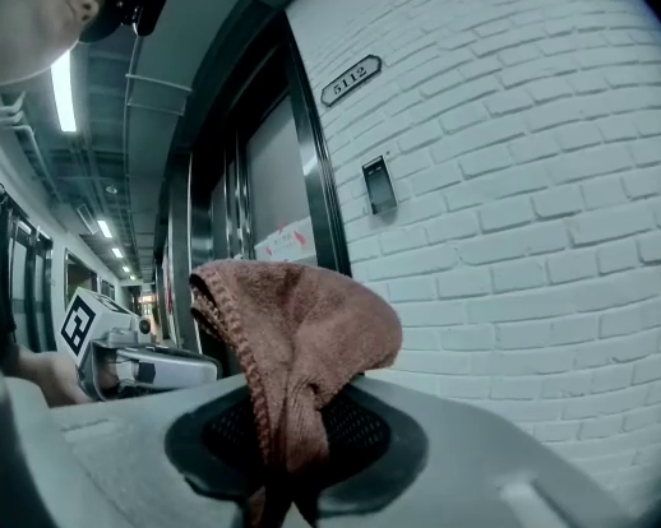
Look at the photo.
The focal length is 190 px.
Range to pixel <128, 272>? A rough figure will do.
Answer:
Around 3399 mm
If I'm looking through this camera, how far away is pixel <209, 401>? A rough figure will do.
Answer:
Around 50 mm
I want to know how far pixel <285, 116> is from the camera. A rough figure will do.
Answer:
Around 1071 mm
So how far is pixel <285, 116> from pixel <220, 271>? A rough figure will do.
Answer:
Around 1416 mm
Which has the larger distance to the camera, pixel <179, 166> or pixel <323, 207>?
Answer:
Pixel <179, 166>
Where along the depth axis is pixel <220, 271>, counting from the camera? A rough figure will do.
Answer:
Around 67 mm
